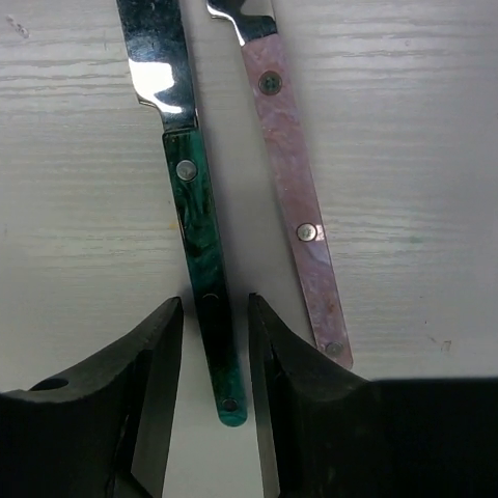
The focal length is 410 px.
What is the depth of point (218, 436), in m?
0.179
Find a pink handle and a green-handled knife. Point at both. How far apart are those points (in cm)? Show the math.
Pink handle: pixel (265, 61), depth ≈ 11.7 cm
Green-handled knife: pixel (151, 26), depth ≈ 11.6 cm
Difference in the image plane ≈ 3.4 cm
Depth difference = 11.7 - 11.6 = 0.1 cm
Distance = √(difference in the image plane² + depth difference²) = √(3.4² + 0.1²) = 3.4 cm
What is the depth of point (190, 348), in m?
0.162
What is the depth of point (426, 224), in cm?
13.7
